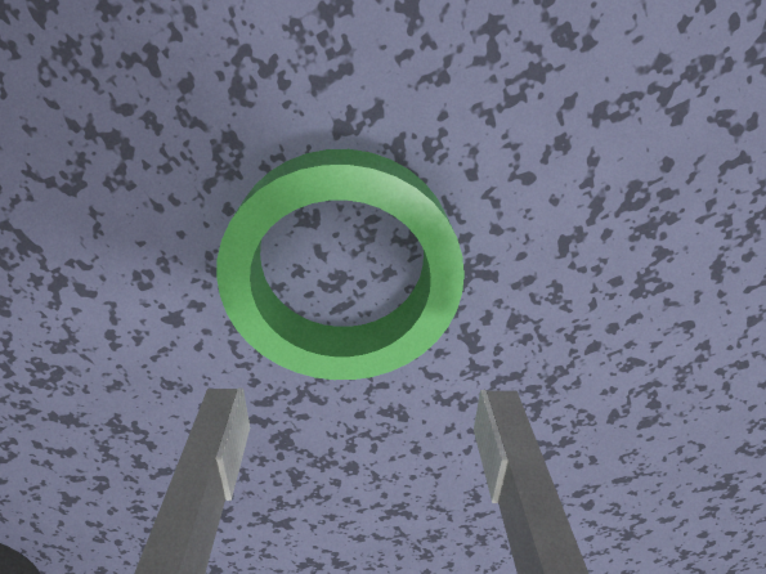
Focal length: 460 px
<question>How far is the roll of tape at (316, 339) from the end effector fingertips? Report lengths in inches.</question>
<answer>around 2.8 in</answer>
<question>How far must the fingertips go to be at the surface at (304, 236)? Report lengths in inches.</question>
<answer>around 3.4 in</answer>
<question>Find the gripper displacement, left-right and up-down in the camera view, that aligns it with the surface at (749, 545). Report lengths in inches.</question>
<answer>right: 10.5 in, down: 8.1 in</answer>
<question>What's the approach distance from the fingertips to the surface at (749, 545)? Report lengths in inches.</question>
<answer>around 2.9 in</answer>
<question>Robot self-check: advance 4 in in gripper direction; still short of the surface at (298, 397)?</question>
<answer>no</answer>
<question>Tell me the sideways distance I'd have to cover to line up with the surface at (298, 397). Report lengths in inches.</question>
<answer>left: 1.4 in</answer>
